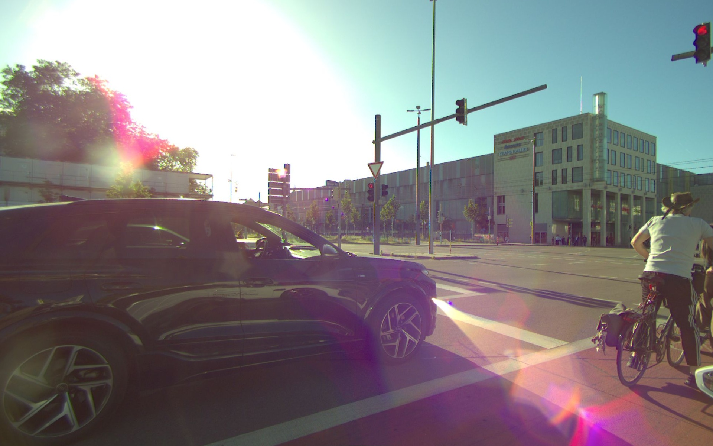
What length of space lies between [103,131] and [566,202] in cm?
7059

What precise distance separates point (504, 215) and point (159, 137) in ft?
209

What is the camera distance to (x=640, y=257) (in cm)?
382

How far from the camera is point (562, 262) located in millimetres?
15642

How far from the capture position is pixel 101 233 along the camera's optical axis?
268cm

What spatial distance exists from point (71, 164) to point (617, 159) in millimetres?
82290

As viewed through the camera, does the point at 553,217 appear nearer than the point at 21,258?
No

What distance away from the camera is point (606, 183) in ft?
210

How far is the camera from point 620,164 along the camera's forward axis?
66.7m

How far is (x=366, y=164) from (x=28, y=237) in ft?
46.7

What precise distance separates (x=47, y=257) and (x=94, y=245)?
0.27m

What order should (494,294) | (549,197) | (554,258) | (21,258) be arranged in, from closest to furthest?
(21,258)
(494,294)
(554,258)
(549,197)

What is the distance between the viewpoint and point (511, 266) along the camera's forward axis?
13.5m

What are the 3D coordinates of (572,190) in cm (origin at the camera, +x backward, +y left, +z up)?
(-6429, -3743, 591)

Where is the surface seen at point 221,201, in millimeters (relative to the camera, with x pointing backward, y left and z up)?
(-3576, 1350, 226)

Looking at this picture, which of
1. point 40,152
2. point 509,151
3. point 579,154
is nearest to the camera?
point 40,152

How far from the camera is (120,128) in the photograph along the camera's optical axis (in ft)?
157

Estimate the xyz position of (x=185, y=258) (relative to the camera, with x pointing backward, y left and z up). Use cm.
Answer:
(-292, 139, -26)

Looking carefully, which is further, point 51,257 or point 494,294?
point 494,294

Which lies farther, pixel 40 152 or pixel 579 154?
pixel 579 154

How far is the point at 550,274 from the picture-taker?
11.3 meters

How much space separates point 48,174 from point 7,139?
16872mm

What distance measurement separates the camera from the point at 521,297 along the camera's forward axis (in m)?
7.61
